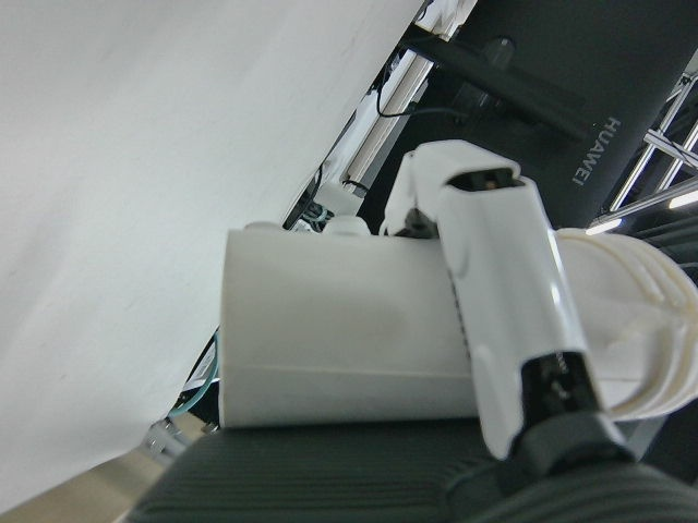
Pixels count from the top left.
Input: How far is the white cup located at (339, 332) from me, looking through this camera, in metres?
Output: ~0.114m
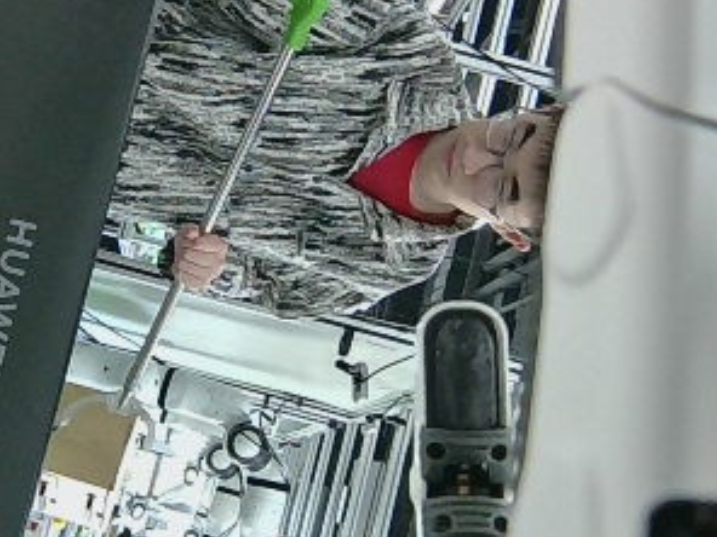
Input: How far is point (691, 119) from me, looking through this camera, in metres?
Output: ~0.108m
